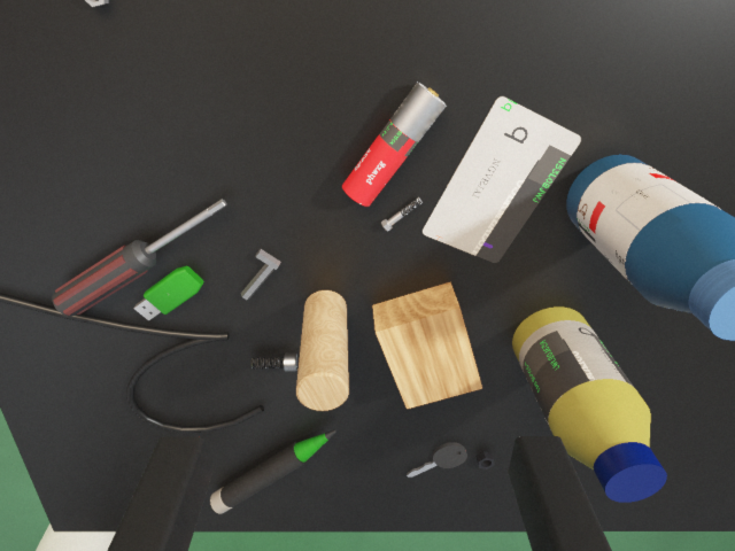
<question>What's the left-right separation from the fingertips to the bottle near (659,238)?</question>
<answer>Maybe 5 inches to the right.</answer>
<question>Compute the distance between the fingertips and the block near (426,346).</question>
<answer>Something like 7 inches.</answer>
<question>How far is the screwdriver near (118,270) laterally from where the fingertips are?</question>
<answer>Looks like 5 inches to the left.</answer>
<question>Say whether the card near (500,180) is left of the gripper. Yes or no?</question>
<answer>no</answer>
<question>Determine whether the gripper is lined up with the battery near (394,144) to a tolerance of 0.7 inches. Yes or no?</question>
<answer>no</answer>
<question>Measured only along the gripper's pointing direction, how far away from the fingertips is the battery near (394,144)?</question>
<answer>6 inches or so.</answer>
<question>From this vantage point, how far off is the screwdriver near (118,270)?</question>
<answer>Maybe 11 inches.</answer>
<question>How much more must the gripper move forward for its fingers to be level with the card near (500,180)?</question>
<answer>Around 7 inches forward.</answer>
